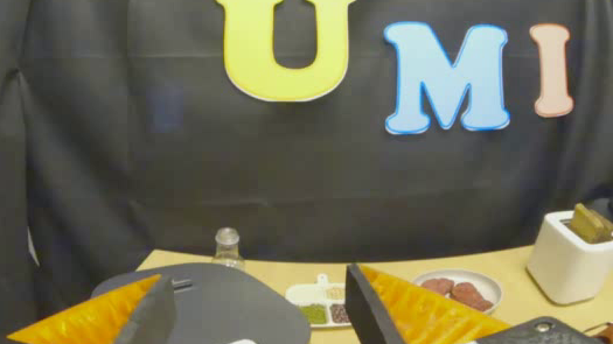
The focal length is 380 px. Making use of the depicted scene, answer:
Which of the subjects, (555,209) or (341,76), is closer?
(341,76)

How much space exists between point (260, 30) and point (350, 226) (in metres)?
0.601

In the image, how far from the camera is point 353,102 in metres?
0.873

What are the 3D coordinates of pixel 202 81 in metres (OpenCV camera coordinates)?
(-0.243, -0.238, 0.822)

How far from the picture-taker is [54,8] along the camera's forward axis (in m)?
0.687

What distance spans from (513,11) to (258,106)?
0.770m

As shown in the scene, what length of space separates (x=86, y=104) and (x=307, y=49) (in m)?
0.569

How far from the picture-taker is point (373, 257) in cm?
99.9

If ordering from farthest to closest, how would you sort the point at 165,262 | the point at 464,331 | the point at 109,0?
the point at 165,262 > the point at 109,0 > the point at 464,331

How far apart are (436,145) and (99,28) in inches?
36.16

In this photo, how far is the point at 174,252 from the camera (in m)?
0.951

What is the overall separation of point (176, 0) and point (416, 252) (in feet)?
3.238

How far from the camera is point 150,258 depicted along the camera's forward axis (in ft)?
2.943

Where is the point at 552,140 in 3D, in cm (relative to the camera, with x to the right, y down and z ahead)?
(76.5, -6.1, 97.2)

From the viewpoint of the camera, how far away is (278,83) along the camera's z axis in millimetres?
846

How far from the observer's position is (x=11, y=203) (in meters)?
0.729

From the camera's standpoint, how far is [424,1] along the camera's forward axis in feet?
2.664

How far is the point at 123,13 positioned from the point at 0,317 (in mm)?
987

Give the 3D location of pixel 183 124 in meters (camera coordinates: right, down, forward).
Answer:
(-0.291, -0.124, 0.847)

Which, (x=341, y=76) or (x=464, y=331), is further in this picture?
(x=341, y=76)

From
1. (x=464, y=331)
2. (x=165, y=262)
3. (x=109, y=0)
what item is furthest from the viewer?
(x=165, y=262)

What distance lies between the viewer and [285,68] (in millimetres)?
838

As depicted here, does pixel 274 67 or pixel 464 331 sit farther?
pixel 274 67
